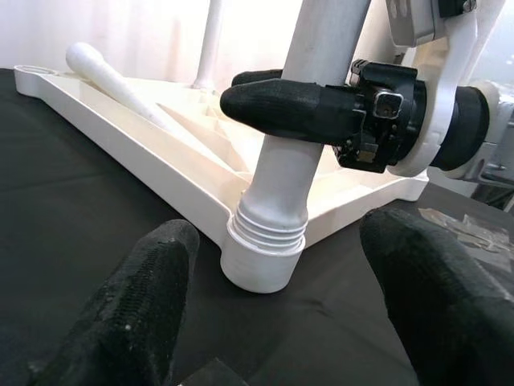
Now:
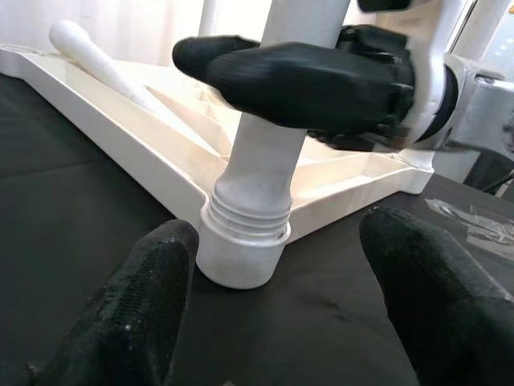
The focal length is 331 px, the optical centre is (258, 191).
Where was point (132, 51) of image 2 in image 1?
[140, 67]
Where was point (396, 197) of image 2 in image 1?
[394, 204]
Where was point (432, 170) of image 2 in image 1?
[427, 179]
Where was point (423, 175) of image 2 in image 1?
[419, 184]
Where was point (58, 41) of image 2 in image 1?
[75, 63]
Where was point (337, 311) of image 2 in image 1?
[341, 313]
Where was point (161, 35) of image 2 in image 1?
[167, 51]
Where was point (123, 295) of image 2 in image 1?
on the gripper
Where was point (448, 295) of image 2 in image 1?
on the gripper
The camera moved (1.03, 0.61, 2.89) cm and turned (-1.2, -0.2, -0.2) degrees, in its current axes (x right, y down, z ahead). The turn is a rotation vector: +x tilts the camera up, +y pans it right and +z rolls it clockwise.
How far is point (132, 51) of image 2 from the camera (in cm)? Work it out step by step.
Same point in image 1: (140, 67)
Lens distortion: small
Without the rotation = (140, 67) rotated by (1.2, 0.2, 0.2) degrees = (141, 59)
Shift in x = 141 - 132 = 9 px, too small to triangulate
Depth ≈ 75.6 cm
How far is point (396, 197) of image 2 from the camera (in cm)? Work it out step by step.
Same point in image 1: (394, 204)
Lens distortion: small
Without the rotation = (394, 204) rotated by (1.2, 0.2, 0.2) degrees = (395, 198)
Shift in x = 395 - 396 = -1 px, too small to triangulate
Depth ≈ 46.3 cm
